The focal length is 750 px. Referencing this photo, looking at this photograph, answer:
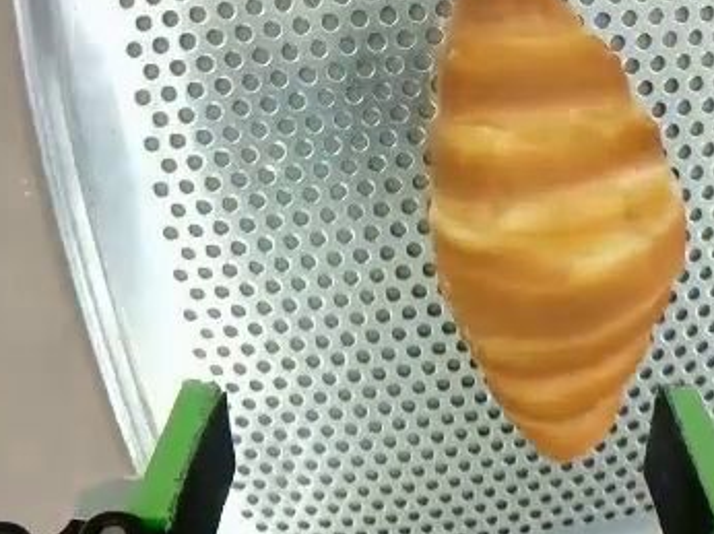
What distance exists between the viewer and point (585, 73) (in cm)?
16.7

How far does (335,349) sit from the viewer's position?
23.7 centimetres

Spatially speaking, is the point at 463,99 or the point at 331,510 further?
the point at 331,510

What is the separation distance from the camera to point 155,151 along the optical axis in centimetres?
21.3

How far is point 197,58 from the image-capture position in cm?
20.1

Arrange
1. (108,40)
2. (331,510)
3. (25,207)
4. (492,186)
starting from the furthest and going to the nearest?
(331,510) > (25,207) > (108,40) > (492,186)

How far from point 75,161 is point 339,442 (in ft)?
0.413

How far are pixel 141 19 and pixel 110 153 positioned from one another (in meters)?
0.041

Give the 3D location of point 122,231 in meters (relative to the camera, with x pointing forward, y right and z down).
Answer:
(0.223, -0.073, -0.010)

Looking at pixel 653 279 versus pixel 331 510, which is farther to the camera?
pixel 331 510

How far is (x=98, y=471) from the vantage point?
0.266 metres

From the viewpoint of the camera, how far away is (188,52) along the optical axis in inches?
7.89

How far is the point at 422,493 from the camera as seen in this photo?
10.22 inches

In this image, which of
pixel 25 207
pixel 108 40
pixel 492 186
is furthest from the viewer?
pixel 25 207

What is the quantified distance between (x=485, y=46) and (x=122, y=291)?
136mm

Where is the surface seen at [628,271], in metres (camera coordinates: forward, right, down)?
(0.173, 0.066, 0.002)

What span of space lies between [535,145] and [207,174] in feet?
0.320

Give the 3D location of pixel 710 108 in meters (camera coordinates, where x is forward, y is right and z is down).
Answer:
(0.202, 0.106, -0.046)

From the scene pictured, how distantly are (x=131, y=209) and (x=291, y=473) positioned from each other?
0.352 ft

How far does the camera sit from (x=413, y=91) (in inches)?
8.05

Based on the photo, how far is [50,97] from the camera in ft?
0.666

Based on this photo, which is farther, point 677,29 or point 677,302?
point 677,302

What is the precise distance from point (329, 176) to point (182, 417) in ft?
0.347
